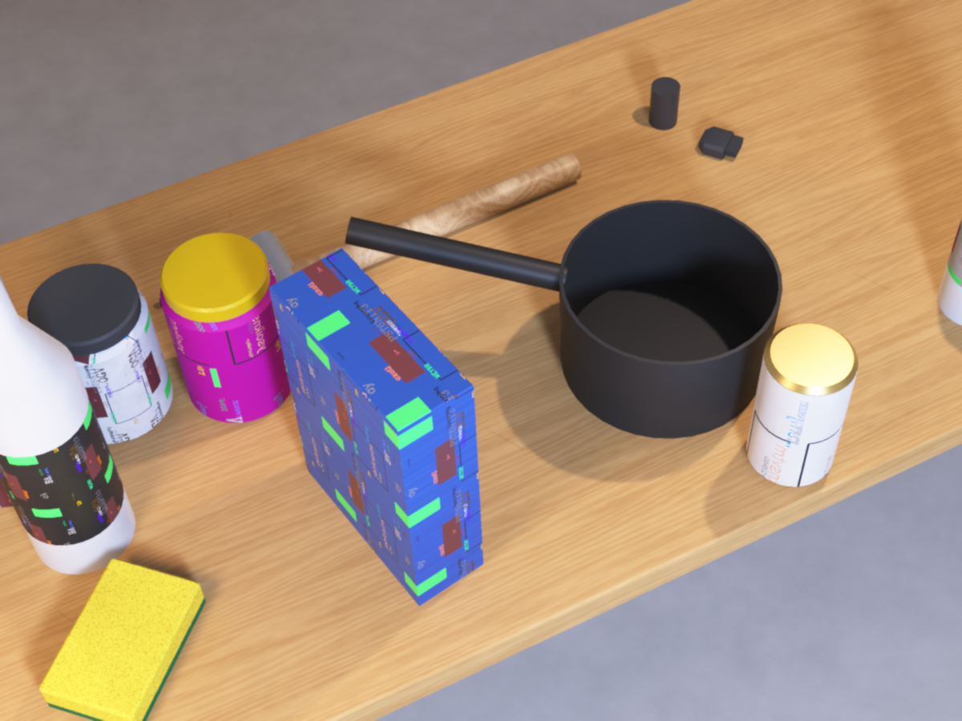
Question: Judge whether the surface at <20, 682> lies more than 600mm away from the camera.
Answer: yep

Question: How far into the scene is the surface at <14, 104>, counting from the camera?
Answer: The surface at <14, 104> sits about 2522mm away.

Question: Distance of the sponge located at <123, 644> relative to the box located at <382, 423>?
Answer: About 267mm, straight-line.

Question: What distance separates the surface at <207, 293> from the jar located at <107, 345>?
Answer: Around 82mm.

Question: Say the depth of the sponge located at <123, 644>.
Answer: 1021mm or so.

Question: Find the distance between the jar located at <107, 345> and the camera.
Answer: I'd estimate 1078mm.

